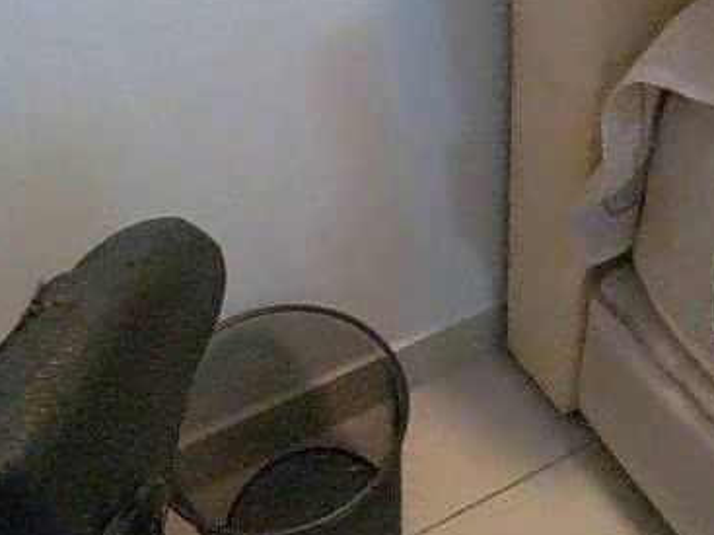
<question>Distance of point (611, 242) relative to point (109, 14)? Answer in millimeters.</question>
<answer>515 millimeters</answer>
<question>Between point (611, 242) and point (61, 0), which is nearer the lens?</question>
<answer>point (61, 0)</answer>
<question>From where this photo was taken, how far away is point (623, 133)? Answer in millimeters.</question>
<answer>648 millimeters</answer>
<question>Of point (401, 51) and point (109, 14), which one is farther from the camera?</question>
<answer>point (401, 51)</answer>
<question>Estimate the distance between the camera and point (96, 45). Answer in millimeters.</question>
<answer>634 millimeters</answer>
<question>Is point (285, 471) more than 2000 millimeters from where the picture was taken?</question>
<answer>no</answer>
